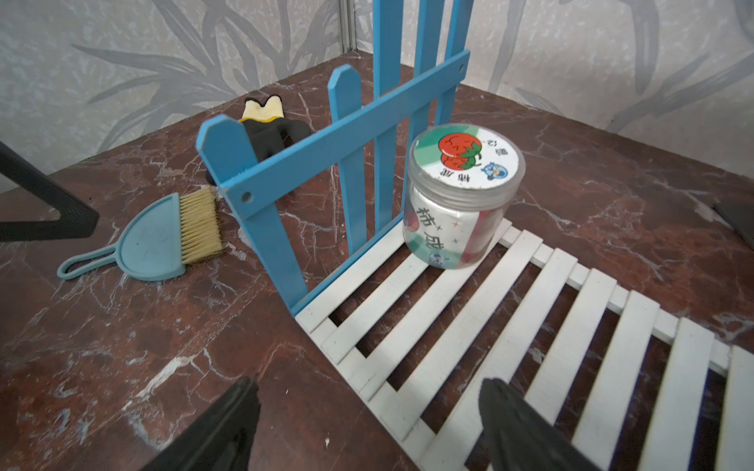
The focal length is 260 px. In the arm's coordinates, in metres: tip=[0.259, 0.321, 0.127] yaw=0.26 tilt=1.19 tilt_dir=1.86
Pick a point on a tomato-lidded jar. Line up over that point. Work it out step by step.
Tomato-lidded jar: pixel (467, 167)
Going straight down, the gripper lands at: (380, 436)
Error right in the image ≈ 0.068 m
Error up in the image ≈ 0.135 m
Image right, in the arm's axes = (cos(yaw), sin(yaw)) = (cos(0.26), sin(0.26)) = (0.966, 0.257)
Image up, in the arm's axes = (-sin(yaw), cos(yaw)) = (-0.257, 0.966)
Move = error right · image right + error up · image up = 0.068 · (0.966, 0.257) + 0.135 · (-0.257, 0.966) = (0.031, 0.148) m
Goal = tip + move = (0.259, 0.321) + (0.031, 0.148) = (0.290, 0.469) m
Distance to move = √(0.031² + 0.148²) = 0.151 m
Already lined up (within 0.02 m)? 0.151 ≥ 0.02, so no
